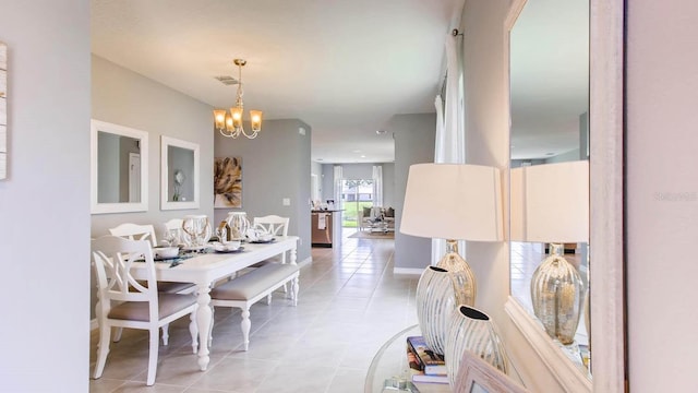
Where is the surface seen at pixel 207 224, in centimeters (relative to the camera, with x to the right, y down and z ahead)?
(-123, 24, 323)

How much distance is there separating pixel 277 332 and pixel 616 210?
3142mm

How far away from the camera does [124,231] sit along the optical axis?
3.17 m

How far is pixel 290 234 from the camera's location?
609 centimetres

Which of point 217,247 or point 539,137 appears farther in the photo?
point 217,247

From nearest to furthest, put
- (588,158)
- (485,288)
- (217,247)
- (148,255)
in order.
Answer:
(588,158) → (485,288) → (148,255) → (217,247)

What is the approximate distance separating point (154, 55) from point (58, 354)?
2.69 m

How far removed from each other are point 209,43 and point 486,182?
2.77 metres

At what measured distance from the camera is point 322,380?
242cm

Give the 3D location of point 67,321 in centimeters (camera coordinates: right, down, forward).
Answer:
(-122, 54, 161)

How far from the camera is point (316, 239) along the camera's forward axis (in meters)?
8.71

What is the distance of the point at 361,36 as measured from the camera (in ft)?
9.80

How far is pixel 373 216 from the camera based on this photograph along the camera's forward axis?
12.1 metres

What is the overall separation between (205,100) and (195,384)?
373 cm

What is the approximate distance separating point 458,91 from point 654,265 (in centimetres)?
239

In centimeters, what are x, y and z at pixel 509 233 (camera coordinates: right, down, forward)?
(53, 12, 123)

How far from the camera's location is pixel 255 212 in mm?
6184

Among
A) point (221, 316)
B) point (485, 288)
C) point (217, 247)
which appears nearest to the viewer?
point (485, 288)

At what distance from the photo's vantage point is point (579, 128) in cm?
69

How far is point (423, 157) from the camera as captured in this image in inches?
224

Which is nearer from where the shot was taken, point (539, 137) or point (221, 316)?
point (539, 137)

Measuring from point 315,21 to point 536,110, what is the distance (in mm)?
2144

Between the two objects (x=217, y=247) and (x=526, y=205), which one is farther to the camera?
(x=217, y=247)
